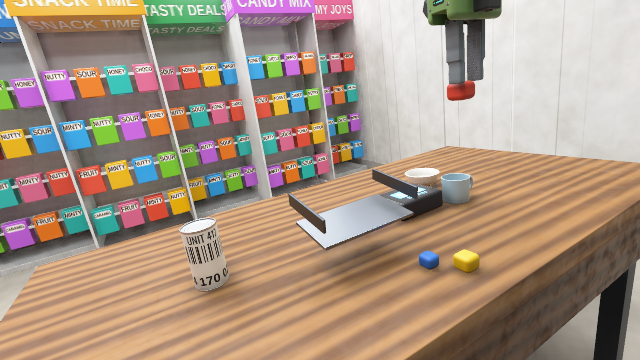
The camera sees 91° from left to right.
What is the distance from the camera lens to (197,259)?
606mm

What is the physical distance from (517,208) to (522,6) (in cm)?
216.0

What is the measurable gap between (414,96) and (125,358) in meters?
3.301

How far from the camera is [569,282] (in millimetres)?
624

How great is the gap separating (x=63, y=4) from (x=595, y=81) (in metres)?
3.669

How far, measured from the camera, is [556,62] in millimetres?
2144

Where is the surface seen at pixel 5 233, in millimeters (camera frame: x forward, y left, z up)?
(2605, 2599, -442)

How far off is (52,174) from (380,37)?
3433 millimetres

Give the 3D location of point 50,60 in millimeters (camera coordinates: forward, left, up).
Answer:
(2673, 2286, 1014)

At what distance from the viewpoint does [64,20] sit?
7.881 feet

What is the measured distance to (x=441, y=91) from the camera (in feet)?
9.826

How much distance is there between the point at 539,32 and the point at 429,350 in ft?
8.391

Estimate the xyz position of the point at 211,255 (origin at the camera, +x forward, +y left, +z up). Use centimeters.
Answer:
(61.3, 21.1, -14.7)

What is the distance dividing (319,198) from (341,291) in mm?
535

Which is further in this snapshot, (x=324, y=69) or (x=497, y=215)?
(x=324, y=69)

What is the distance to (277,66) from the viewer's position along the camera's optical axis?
3.193 m

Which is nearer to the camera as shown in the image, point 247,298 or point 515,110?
point 247,298

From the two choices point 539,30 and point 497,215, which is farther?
point 539,30

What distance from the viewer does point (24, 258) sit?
2777 mm

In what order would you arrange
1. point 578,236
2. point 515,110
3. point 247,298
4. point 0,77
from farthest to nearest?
1. point 0,77
2. point 515,110
3. point 578,236
4. point 247,298

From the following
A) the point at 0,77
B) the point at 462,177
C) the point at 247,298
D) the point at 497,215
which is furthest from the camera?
the point at 0,77

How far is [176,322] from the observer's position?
1.791 feet

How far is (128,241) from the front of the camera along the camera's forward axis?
0.942 metres
